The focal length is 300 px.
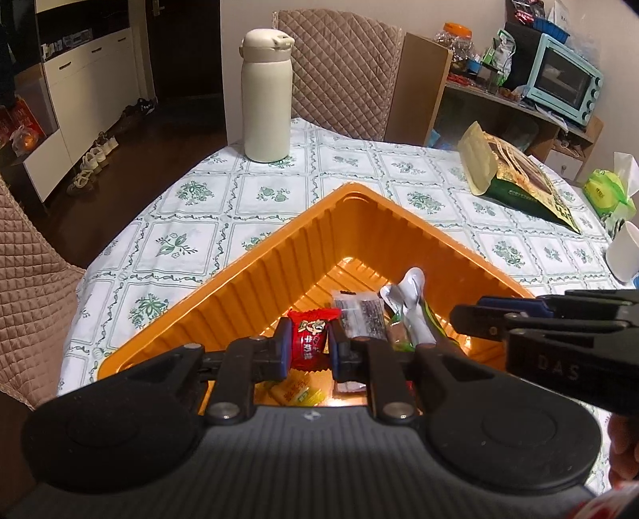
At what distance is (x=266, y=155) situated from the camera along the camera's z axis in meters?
0.401

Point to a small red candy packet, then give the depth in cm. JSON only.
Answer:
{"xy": [310, 351], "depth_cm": 13.3}

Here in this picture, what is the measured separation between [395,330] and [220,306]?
135mm

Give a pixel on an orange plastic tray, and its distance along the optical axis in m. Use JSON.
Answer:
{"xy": [352, 188], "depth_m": 0.270}

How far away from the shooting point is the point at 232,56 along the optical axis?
993 millimetres

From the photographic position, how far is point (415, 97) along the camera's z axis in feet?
3.095

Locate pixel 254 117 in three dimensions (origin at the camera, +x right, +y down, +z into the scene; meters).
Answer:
(-0.075, -0.178, 0.361)

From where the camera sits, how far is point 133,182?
1540mm

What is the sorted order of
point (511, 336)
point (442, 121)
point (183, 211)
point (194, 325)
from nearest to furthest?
point (511, 336) → point (194, 325) → point (183, 211) → point (442, 121)

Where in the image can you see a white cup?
[627,252]

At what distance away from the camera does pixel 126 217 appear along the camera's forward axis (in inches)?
52.93

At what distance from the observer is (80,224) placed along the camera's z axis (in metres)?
1.298

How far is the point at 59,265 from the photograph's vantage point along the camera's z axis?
592 mm

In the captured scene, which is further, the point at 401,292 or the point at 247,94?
the point at 247,94

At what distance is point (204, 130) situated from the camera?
1.963m

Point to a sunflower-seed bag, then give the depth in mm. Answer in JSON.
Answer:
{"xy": [515, 176], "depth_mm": 375}

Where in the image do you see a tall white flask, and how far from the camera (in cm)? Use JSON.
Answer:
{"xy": [266, 100], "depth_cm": 34.2}

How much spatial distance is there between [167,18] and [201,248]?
2884 millimetres

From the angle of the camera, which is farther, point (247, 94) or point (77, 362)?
point (247, 94)

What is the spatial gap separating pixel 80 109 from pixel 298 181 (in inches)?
83.91

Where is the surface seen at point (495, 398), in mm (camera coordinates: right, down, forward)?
(45, 36, 56)

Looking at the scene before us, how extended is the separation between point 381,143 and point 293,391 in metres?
0.422

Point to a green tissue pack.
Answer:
[607,192]
